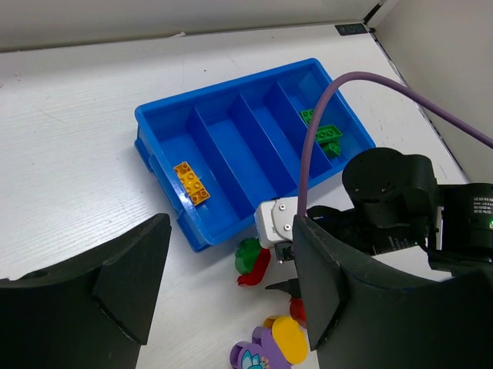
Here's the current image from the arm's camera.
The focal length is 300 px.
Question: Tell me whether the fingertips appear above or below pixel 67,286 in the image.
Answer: above

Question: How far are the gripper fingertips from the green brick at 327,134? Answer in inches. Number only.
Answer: 17.1

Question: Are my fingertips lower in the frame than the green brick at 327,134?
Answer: yes

